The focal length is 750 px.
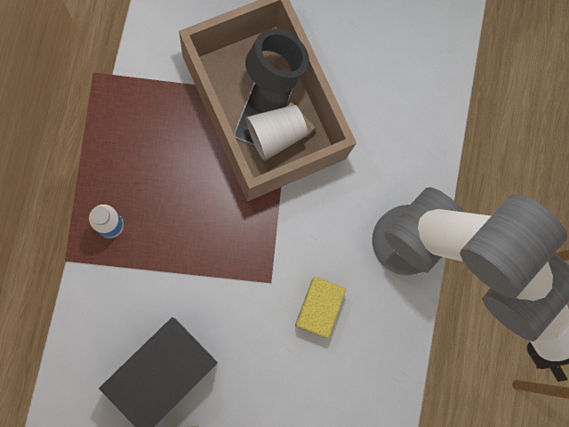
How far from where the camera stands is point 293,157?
4.563 feet

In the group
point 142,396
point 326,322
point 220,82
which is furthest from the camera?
point 220,82

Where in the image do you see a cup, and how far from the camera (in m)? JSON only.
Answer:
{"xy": [276, 130], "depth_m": 1.296}

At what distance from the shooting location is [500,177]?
2322mm

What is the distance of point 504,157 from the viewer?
7.655ft

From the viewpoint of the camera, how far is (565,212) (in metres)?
2.320

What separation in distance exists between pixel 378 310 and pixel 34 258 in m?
1.205

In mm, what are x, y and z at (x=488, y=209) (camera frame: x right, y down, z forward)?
(624, -12, 2302)

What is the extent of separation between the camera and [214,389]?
1318 mm

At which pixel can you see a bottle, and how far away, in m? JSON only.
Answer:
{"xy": [106, 221], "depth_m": 1.233}

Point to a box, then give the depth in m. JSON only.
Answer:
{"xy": [158, 375], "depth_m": 1.226}

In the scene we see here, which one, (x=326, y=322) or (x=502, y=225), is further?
(x=326, y=322)

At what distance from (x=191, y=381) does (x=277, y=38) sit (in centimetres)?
59.7

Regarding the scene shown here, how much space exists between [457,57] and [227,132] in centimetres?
49.8

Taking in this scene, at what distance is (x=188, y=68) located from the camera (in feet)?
4.560

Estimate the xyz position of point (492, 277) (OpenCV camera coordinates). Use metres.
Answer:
(0.278, 0.086, 1.008)

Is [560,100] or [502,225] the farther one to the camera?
[560,100]

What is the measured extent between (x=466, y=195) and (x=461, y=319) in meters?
0.379

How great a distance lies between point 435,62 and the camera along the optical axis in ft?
4.753

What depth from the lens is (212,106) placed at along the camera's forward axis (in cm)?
127.3
